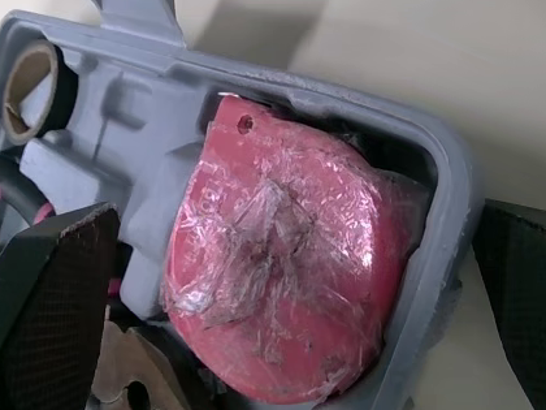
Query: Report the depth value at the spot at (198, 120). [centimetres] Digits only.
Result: 13.2
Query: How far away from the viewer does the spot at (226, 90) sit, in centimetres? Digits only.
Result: 12.4
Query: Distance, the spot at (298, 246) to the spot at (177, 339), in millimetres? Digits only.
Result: 54
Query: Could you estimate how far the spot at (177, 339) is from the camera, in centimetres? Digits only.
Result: 13.3
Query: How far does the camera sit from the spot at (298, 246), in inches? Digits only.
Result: 3.8
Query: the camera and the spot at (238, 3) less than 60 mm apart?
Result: no
